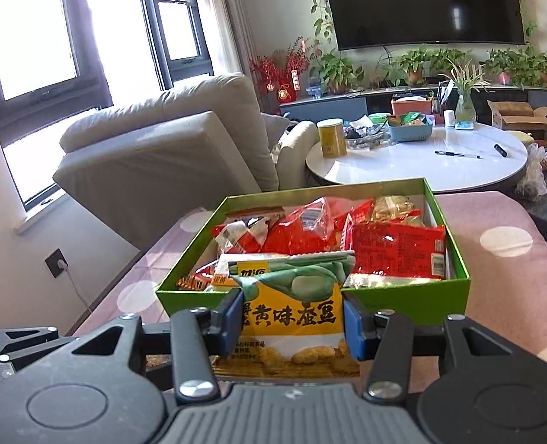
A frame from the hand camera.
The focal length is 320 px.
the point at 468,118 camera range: 40.7 inches.
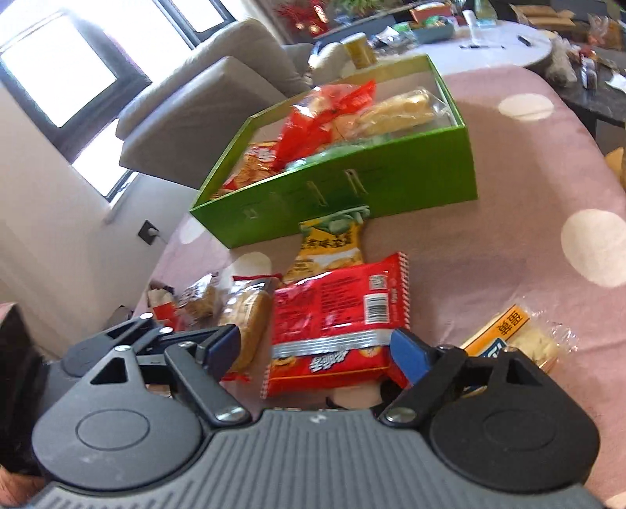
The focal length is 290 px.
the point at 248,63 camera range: 21.5 inches.
